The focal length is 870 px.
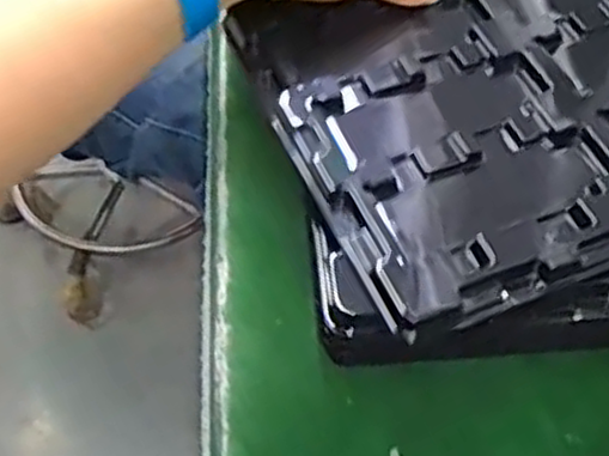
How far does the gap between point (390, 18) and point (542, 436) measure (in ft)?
0.79

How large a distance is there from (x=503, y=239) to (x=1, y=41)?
23.0 centimetres

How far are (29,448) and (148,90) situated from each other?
62.4 centimetres

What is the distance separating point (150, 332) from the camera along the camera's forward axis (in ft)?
4.13

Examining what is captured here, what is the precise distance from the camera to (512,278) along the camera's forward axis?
37.0 centimetres

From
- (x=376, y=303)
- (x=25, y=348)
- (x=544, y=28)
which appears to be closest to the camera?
(x=376, y=303)

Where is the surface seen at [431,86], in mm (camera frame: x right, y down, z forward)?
(66, -73, 447)

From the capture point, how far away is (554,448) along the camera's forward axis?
371 millimetres

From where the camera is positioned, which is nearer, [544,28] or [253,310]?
[253,310]

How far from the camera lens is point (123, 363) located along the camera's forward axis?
4.135ft

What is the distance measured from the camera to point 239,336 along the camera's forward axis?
40.3cm

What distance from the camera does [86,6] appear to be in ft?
1.30

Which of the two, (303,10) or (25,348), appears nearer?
(303,10)

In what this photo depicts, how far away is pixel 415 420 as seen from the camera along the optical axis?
0.38 m

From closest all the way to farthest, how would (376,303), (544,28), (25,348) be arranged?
(376,303), (544,28), (25,348)

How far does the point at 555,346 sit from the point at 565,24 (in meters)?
0.19

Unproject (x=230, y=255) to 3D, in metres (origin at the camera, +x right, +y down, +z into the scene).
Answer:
(-0.036, 0.014, 0.429)

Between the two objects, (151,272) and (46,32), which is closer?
(46,32)

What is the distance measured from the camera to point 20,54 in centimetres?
37.8

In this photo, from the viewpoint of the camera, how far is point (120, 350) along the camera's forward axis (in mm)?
1258

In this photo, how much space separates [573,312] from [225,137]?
8.28 inches

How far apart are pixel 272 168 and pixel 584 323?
18.4cm

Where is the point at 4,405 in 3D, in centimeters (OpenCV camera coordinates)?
(-42.0, 24.9, 124.0)
